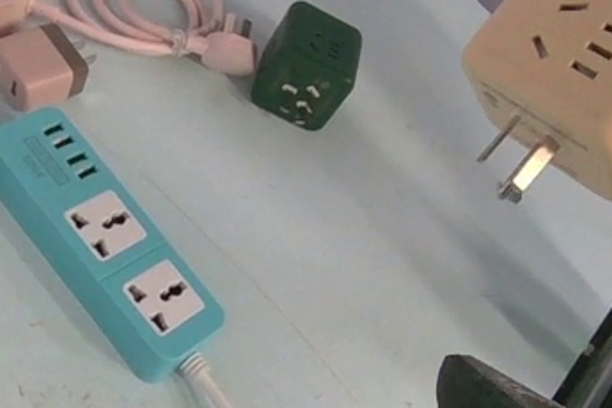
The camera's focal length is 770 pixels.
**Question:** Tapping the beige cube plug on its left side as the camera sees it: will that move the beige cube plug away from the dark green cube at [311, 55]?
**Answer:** yes

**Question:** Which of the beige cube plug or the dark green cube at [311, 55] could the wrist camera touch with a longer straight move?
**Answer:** the dark green cube

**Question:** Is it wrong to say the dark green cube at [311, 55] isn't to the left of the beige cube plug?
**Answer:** yes

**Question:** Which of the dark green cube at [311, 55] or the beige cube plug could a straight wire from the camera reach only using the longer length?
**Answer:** the dark green cube

